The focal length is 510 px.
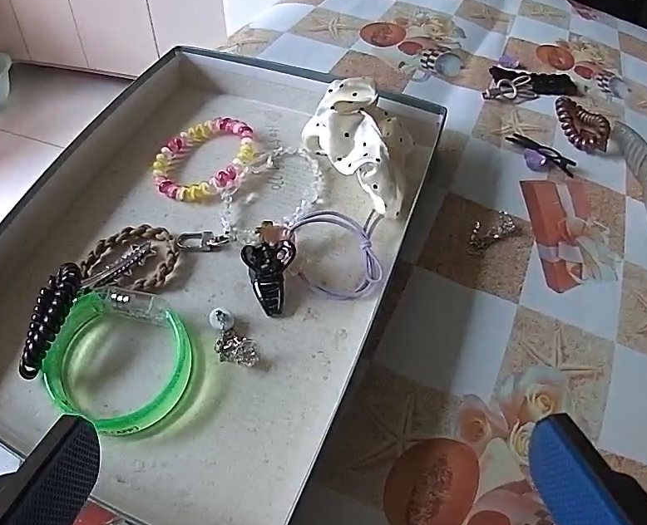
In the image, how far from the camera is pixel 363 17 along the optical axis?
46.4 centimetres

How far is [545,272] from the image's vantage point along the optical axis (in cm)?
28.3

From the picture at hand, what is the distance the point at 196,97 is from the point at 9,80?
5.014 ft

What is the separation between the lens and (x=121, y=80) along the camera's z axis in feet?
4.46

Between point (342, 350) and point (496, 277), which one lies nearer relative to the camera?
point (342, 350)

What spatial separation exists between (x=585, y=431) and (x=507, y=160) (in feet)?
0.65

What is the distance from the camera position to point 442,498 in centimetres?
20.7

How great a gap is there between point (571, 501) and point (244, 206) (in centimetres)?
24.7

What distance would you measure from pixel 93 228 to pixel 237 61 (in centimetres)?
15.9

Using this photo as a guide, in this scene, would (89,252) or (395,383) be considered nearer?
(395,383)

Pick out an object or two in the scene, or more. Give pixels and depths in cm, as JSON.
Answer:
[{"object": "tiny charm", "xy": [234, 345], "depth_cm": 24.3}]

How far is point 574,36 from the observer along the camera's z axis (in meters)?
0.48

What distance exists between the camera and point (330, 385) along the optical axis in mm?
238

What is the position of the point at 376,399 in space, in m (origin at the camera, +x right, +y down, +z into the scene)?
(0.025, 0.065, 0.237)

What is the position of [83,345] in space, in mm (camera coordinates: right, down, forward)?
(-123, 43, 241)

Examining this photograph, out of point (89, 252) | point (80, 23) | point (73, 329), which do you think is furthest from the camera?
point (80, 23)

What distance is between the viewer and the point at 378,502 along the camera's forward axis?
0.678 ft

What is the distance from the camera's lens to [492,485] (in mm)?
209
